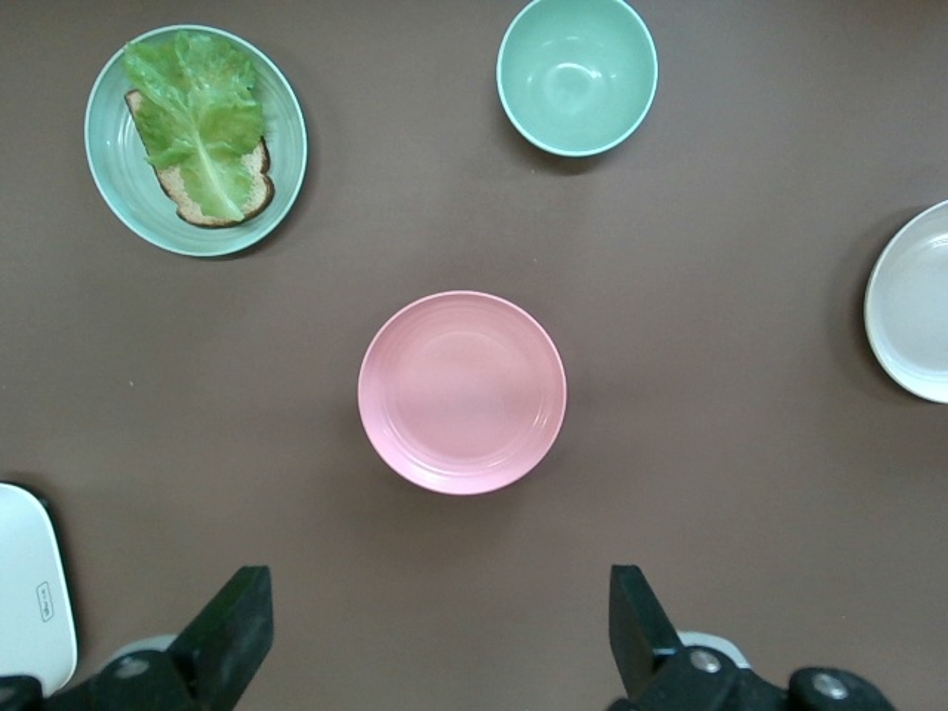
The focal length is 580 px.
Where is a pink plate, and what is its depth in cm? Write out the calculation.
Position in the image: (462, 378)
Endpoints: (359, 393), (565, 393)
Apparent span = 565 - 359 = 206 px
Real span ≈ 19.7 cm
Distance from the camera = focal length × real span / apparent span = 580 × 19.7 / 206 = 55.5 cm
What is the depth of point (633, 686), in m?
0.118
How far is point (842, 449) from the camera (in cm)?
57.5
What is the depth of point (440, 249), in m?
0.551
